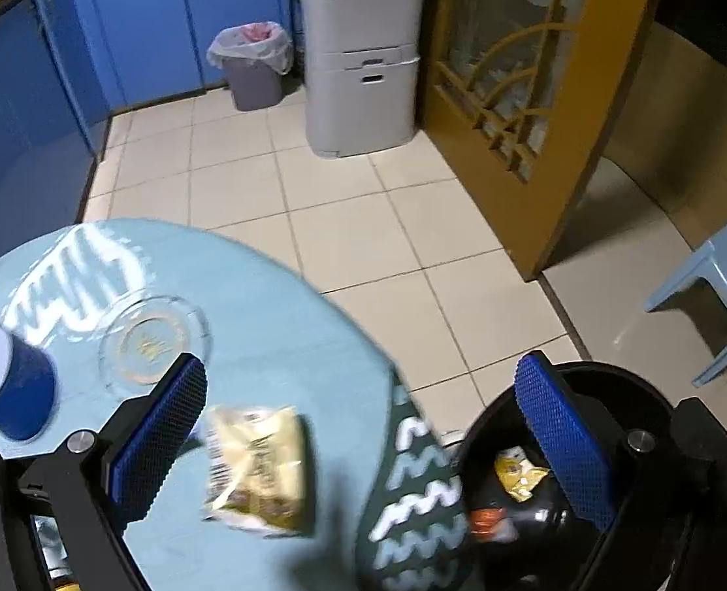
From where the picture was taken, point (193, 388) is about 10 centimeters away.
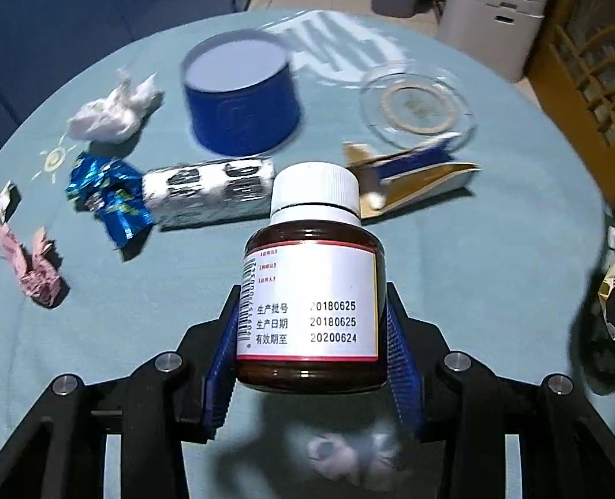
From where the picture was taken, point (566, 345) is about 16 centimeters away.
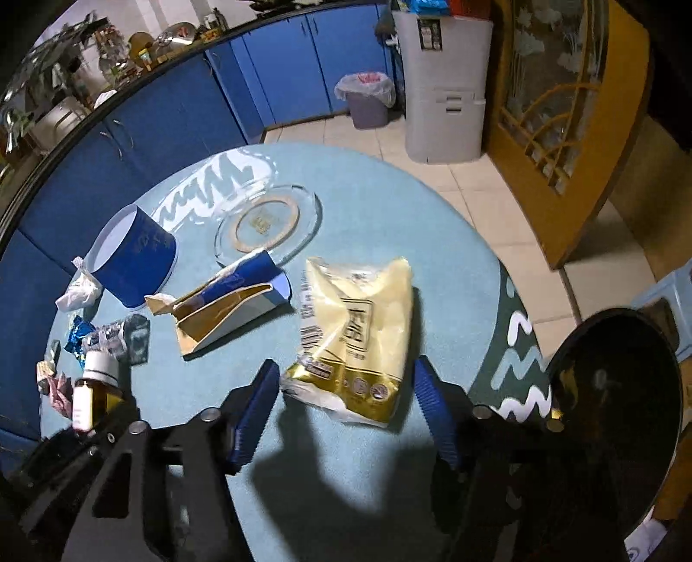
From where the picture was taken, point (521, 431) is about 6 centimeters away.
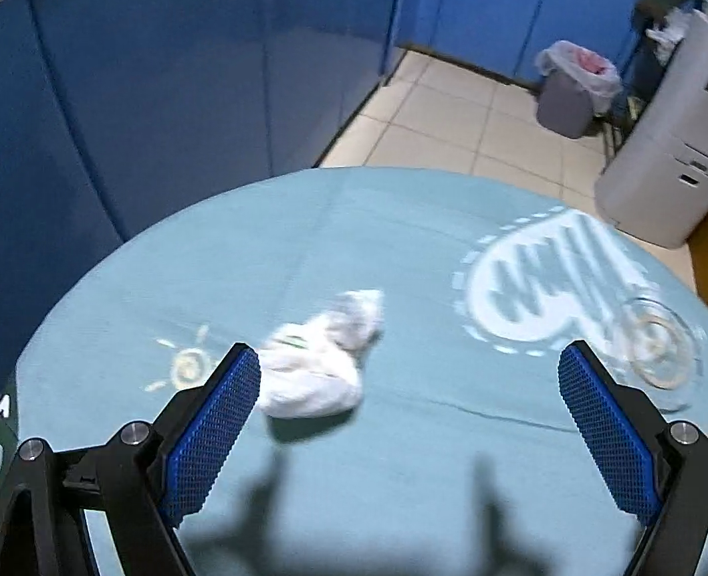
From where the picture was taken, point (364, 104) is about 129 centimeters away.
